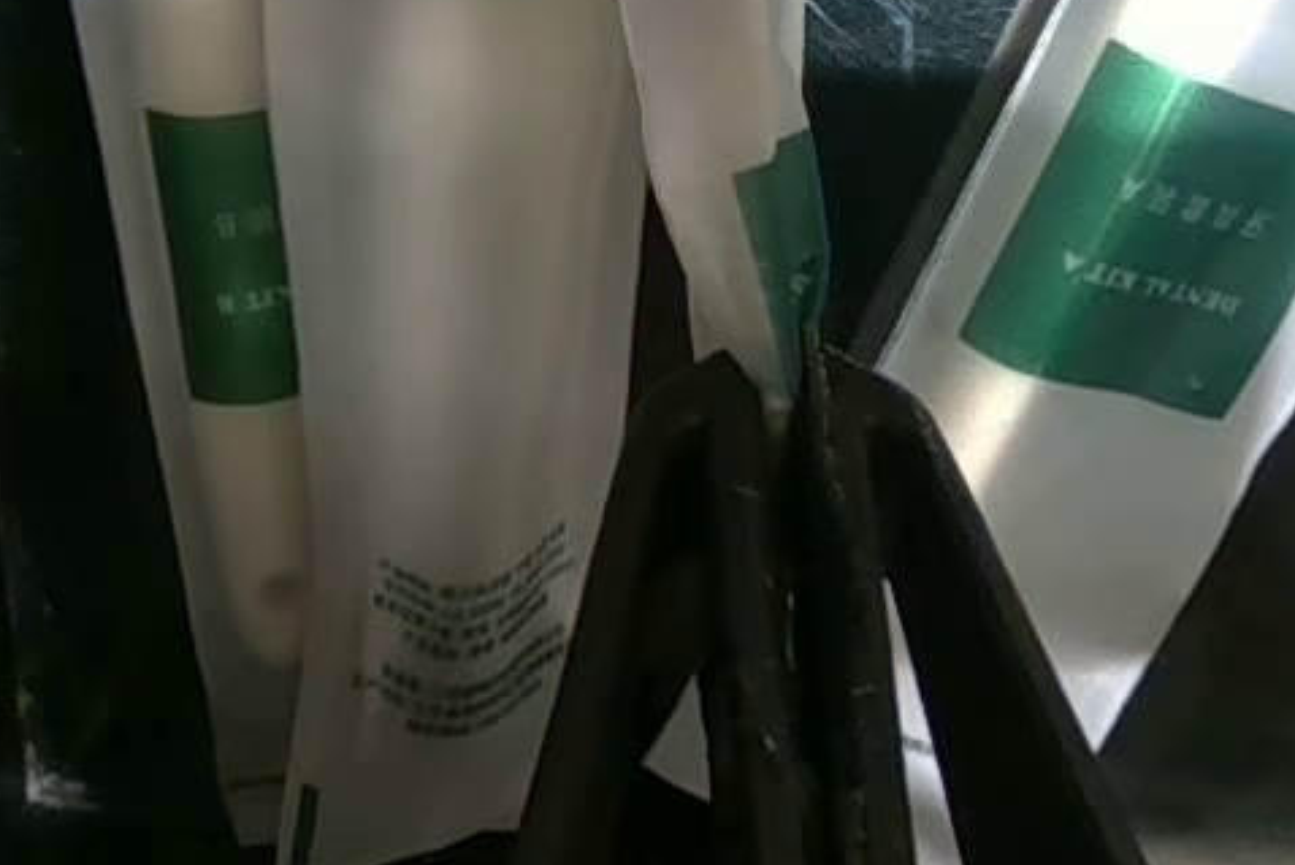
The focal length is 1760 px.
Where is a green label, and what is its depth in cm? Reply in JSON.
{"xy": [1187, 199], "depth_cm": 14.8}
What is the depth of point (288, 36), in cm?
14.2
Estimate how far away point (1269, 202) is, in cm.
15.0
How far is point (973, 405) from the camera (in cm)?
15.8
